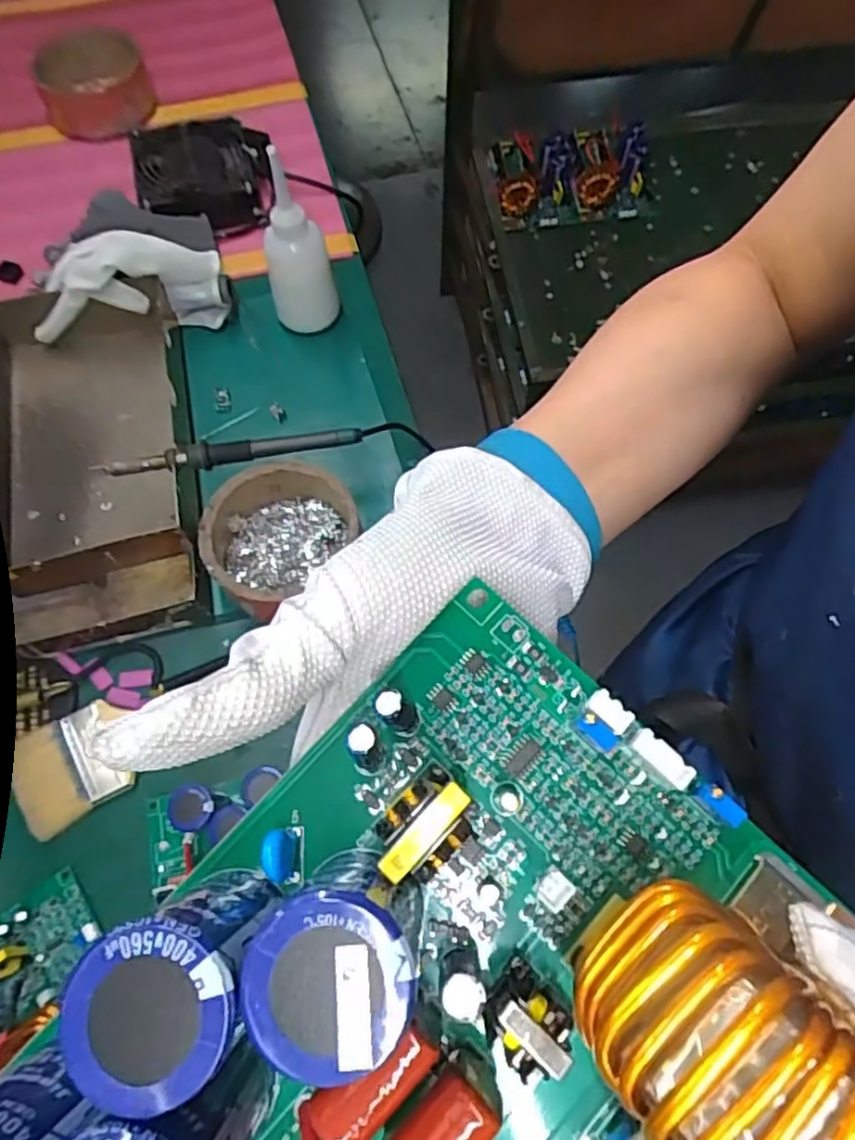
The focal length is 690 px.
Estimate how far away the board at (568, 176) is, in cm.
118.5
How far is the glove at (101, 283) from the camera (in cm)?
63.9
